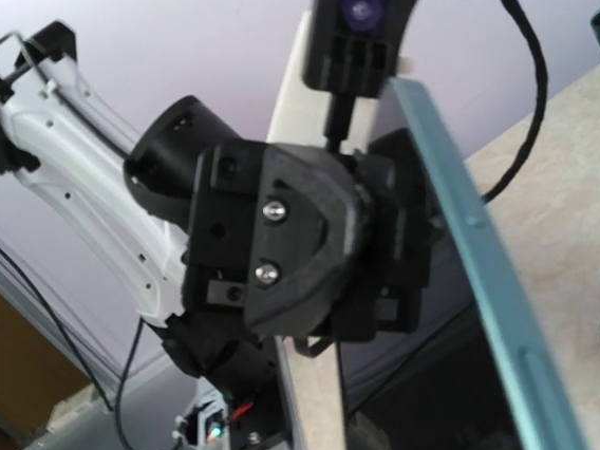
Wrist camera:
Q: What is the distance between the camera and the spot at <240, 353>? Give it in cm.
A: 56.0 cm
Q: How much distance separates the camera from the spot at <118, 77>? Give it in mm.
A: 652 mm
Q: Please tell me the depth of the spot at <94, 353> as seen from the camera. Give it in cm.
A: 79.2 cm
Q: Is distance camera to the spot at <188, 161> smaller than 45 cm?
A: yep
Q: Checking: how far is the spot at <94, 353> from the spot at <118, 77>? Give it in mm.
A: 420 mm
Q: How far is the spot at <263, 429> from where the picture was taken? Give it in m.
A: 0.515 m
